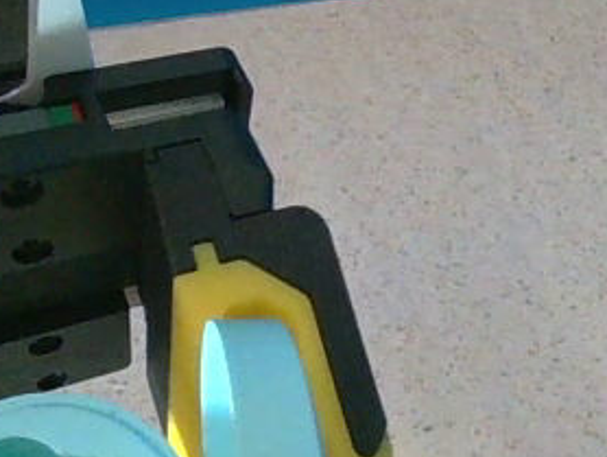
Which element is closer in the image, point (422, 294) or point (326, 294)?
point (326, 294)

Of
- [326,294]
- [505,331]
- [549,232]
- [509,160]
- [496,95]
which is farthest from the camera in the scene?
[496,95]

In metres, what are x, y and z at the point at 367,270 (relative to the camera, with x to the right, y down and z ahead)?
(0.039, 0.025, 0.517)

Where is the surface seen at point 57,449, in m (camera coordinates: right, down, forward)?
(-0.031, 0.028, 0.108)

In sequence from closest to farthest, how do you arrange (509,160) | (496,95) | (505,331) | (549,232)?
(505,331) → (549,232) → (509,160) → (496,95)

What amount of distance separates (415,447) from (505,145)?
0.24 meters

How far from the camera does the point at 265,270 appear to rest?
0.420 ft

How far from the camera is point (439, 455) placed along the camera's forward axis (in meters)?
0.43

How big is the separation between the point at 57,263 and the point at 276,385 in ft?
0.24

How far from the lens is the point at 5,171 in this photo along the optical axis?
4.90 inches

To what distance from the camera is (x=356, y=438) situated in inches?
4.90

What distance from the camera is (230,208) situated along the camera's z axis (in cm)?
13.1

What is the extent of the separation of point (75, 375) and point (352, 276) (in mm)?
353

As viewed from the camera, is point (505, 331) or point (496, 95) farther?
point (496, 95)

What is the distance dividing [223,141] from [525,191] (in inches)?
17.84

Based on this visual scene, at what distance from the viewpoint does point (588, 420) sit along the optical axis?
0.45 m

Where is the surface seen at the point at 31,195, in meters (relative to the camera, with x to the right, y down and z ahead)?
(-0.041, -0.005, 0.129)

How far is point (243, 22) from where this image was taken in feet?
2.26

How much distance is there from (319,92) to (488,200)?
0.503ft

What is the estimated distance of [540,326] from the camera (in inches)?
19.22

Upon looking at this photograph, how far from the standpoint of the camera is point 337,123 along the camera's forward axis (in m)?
0.61

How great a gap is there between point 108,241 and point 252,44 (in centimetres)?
54.3

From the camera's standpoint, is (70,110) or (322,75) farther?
(322,75)
